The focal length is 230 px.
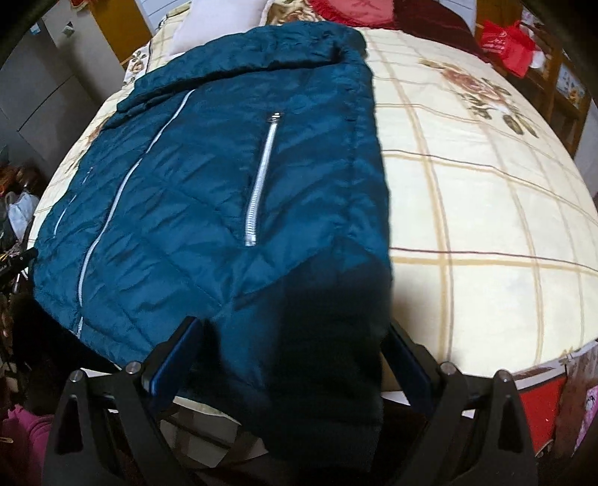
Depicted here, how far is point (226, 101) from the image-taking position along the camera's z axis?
0.738 feet

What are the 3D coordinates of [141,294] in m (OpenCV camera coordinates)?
(-0.108, 0.034, 0.127)

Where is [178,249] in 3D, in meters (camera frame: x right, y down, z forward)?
(-0.081, 0.004, 0.140)

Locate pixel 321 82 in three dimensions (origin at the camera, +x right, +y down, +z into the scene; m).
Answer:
(0.028, -0.184, 0.214)

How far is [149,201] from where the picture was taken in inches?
6.63

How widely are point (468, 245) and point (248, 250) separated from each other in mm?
157

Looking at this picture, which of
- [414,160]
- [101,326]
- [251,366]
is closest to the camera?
[251,366]

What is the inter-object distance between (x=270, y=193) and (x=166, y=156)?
135mm

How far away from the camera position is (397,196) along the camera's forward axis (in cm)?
16.1

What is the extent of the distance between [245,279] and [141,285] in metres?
0.080

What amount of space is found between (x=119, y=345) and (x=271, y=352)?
0.410 ft

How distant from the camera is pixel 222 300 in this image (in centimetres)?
12.2

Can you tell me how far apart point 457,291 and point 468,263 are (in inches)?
0.95

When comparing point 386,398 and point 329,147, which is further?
point 329,147

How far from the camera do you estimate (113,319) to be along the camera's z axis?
0.123 m

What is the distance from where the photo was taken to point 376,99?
0.750 feet

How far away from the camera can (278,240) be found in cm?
13.0

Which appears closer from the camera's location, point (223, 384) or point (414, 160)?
point (223, 384)

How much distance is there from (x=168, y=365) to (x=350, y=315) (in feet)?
0.258

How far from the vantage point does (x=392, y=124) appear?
0.663 ft

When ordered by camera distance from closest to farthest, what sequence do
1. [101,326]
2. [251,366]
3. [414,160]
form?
1. [251,366]
2. [101,326]
3. [414,160]

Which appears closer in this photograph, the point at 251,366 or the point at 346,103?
the point at 251,366

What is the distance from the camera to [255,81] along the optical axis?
0.242 metres
